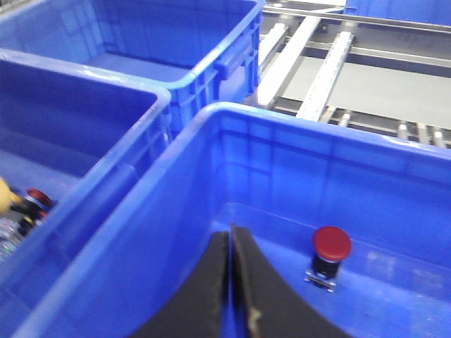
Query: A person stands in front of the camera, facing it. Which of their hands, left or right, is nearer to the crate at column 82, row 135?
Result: Right
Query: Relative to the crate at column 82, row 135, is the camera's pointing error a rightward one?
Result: Yes
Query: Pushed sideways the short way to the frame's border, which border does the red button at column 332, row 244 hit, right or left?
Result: Right
